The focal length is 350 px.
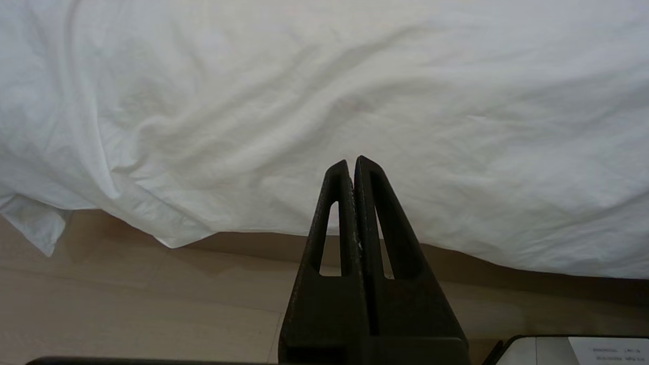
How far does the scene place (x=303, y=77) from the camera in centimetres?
39.0

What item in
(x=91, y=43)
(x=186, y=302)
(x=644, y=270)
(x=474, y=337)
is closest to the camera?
(x=644, y=270)

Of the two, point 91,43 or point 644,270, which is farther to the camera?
point 91,43

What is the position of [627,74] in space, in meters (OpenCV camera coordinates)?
(0.288, -0.102, 0.335)

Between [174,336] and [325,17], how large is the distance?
2.303 ft

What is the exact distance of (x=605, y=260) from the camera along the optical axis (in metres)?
0.401

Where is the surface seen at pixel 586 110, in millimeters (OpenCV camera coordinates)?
(258, -71, 347)

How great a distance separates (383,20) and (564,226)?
29.9 centimetres

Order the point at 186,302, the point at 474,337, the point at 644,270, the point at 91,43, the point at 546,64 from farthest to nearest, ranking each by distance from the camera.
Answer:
the point at 186,302, the point at 474,337, the point at 91,43, the point at 644,270, the point at 546,64

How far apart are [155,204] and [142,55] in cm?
19.6

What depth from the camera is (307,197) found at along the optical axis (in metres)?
0.437

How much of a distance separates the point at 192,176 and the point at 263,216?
10.6cm

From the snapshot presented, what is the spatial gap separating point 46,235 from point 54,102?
1.393 feet

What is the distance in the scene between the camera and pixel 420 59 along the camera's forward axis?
14.22 inches

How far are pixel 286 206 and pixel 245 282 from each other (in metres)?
0.442

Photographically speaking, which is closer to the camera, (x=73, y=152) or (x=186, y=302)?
(x=73, y=152)

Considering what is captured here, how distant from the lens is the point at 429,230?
16.50 inches

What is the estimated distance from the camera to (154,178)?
47.6cm

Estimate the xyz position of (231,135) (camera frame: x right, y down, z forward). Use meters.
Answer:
(-0.110, -0.055, 0.416)

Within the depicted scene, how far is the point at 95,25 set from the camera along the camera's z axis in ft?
1.462

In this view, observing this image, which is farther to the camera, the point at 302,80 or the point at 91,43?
the point at 91,43

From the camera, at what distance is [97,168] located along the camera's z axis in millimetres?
456

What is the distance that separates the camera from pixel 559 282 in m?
0.772
